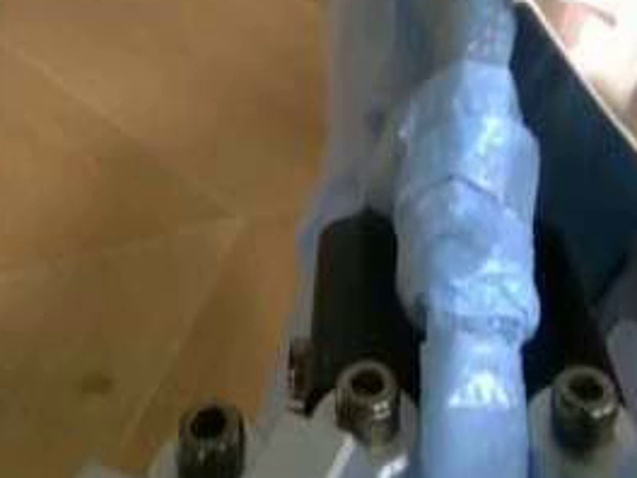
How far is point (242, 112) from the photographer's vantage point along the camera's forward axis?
524 millimetres

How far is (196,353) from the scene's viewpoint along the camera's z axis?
0.457 metres

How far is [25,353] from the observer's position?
44.1cm

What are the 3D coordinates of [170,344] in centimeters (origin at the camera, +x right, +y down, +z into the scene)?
(-8.4, 4.5, 45.7)

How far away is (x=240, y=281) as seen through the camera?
0.479m

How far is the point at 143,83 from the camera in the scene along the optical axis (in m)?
0.520

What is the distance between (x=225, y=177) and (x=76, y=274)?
0.102 metres

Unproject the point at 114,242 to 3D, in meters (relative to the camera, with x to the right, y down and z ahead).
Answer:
(-0.121, 0.001, 0.474)

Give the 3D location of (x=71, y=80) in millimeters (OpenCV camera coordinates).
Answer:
(-159, -77, 511)

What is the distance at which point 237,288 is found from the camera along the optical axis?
47.7 cm

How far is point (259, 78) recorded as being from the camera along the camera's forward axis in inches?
21.11

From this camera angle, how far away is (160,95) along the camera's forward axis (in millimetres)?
519

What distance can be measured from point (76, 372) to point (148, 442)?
4.9 centimetres

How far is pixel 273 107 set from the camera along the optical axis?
53.0 cm
